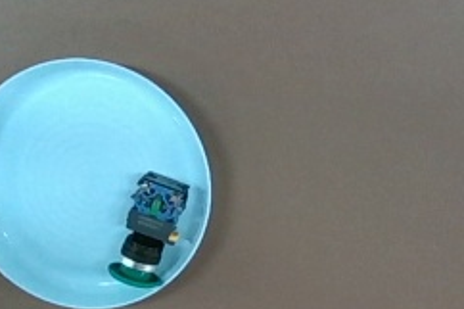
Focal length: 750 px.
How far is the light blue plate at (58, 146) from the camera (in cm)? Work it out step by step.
Physical span ≈ 18.1 cm
Opposite edges: (84, 60), (84, 308)
Apparent span = 308 − 60 = 248 px
Distance from the camera = focal length × physical span ÷ apparent span = 750 × 18.1 ÷ 248 = 54.7 cm
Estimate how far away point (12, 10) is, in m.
0.529
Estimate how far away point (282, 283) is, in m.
0.559
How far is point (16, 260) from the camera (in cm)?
55.2
